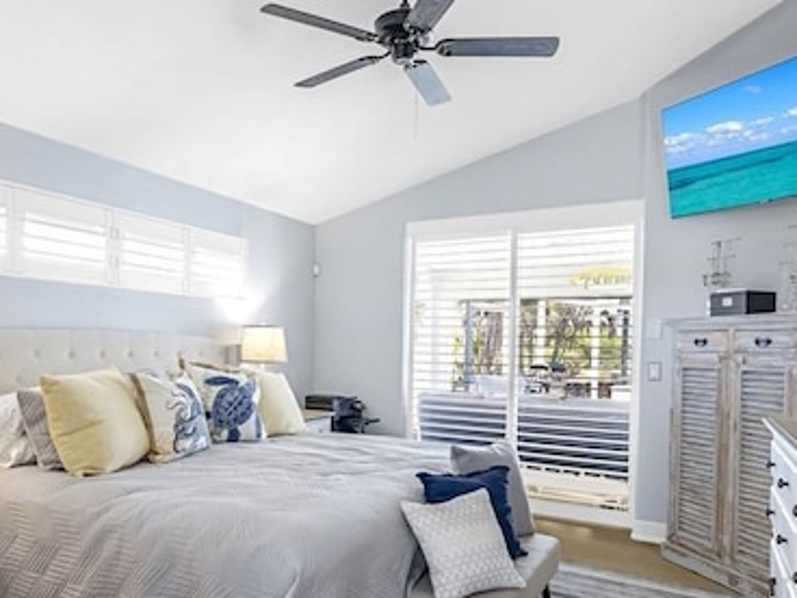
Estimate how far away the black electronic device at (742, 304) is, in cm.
343.1
